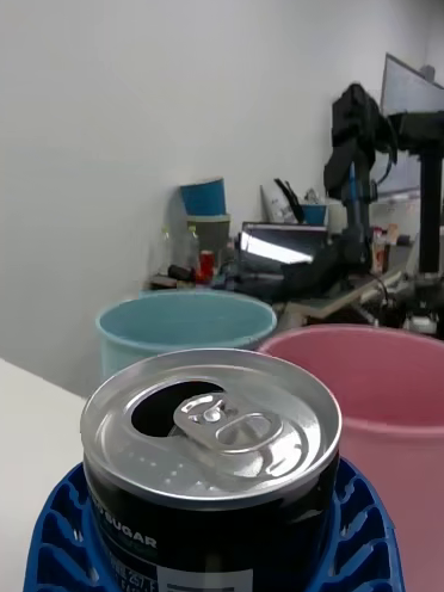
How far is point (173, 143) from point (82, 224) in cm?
57.4

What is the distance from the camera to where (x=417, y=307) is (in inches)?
29.97

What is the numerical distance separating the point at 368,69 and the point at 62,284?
2926 mm

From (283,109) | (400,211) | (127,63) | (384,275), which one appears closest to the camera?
(127,63)

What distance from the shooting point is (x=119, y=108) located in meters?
1.74

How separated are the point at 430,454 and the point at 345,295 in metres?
1.50

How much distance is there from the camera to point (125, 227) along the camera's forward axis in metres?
1.85

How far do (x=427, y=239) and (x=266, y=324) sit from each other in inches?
17.74

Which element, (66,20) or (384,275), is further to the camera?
(384,275)

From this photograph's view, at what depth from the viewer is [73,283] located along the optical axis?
169.7 cm

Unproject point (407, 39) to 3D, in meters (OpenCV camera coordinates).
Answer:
(1.578, -2.181, 4.019)

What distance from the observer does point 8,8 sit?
135.3 centimetres

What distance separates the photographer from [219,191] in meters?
2.02

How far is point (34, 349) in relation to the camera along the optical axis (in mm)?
1606

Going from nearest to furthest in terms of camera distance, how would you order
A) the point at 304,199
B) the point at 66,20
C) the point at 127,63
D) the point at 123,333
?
the point at 123,333, the point at 66,20, the point at 127,63, the point at 304,199

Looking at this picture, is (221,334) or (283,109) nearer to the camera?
(221,334)

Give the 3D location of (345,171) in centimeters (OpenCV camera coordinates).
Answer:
(16.8, -17.0, 64.4)

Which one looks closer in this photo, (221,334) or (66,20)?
(221,334)

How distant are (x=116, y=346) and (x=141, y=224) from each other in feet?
5.24

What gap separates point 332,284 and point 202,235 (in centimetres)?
142.7

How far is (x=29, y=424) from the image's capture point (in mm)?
650

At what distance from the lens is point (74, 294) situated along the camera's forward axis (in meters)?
1.71

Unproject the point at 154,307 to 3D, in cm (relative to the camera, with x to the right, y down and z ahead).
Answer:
(-7.1, 1.2, 49.6)
